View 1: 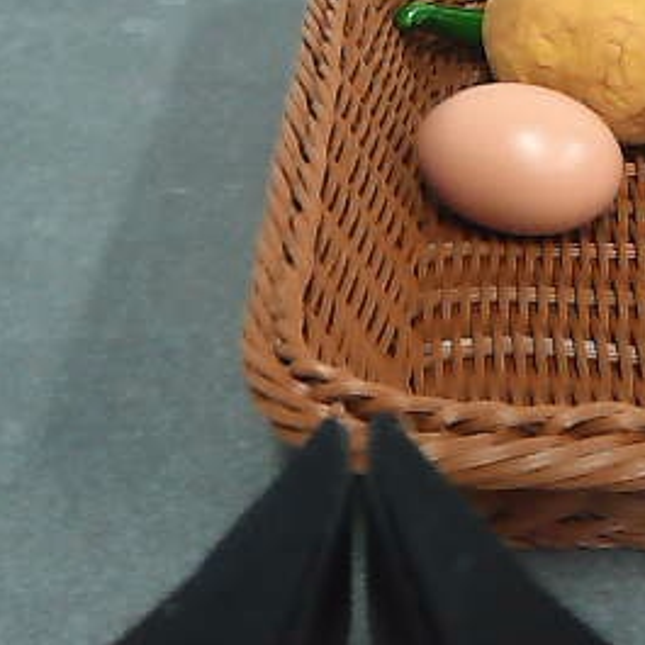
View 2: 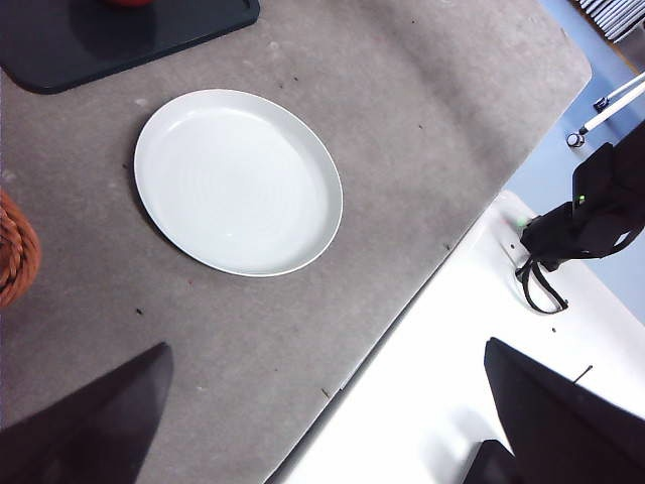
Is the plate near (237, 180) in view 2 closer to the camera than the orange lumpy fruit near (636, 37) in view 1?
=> nope
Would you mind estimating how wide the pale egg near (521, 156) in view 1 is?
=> 5.9 centimetres
